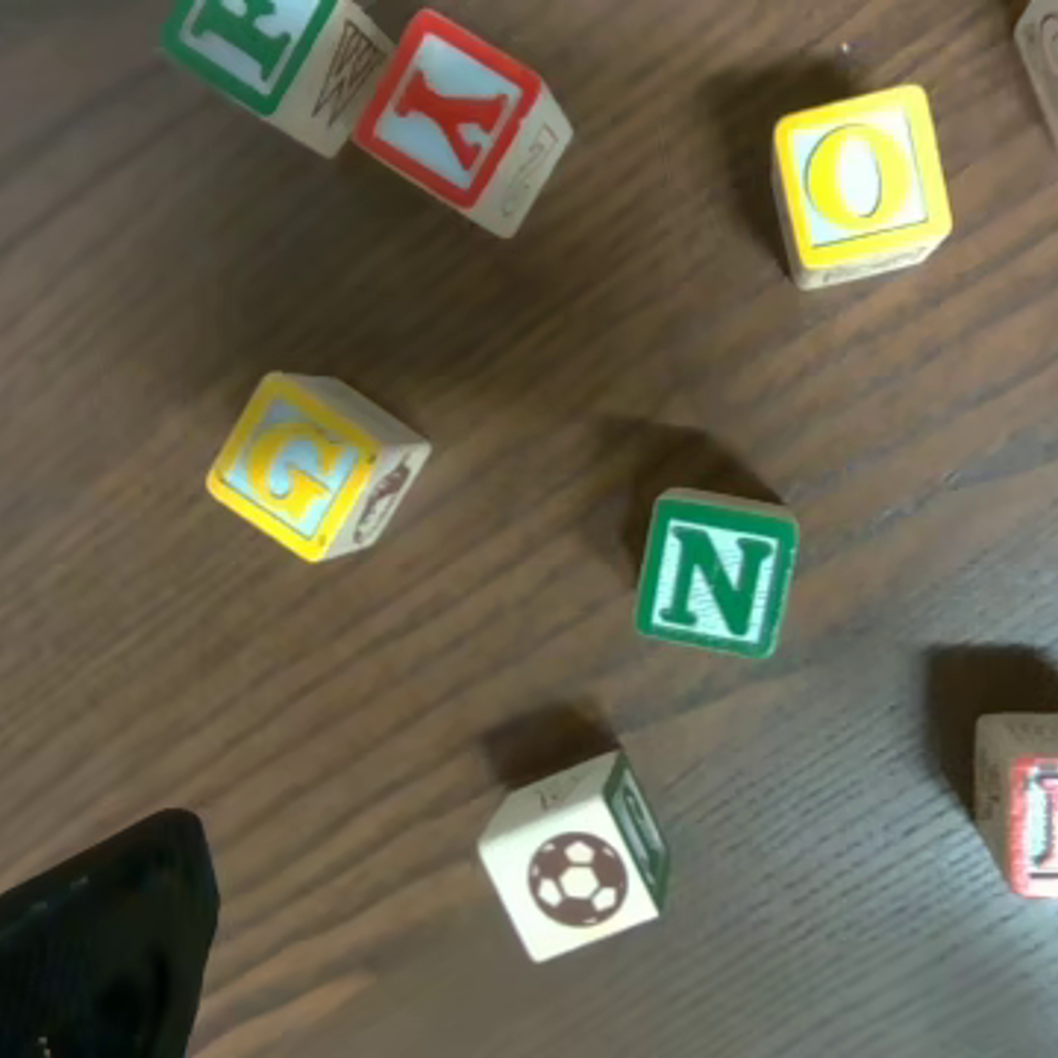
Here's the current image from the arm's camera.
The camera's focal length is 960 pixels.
The yellow-faced cube at <865, 207> is roughly 3.1cm across.
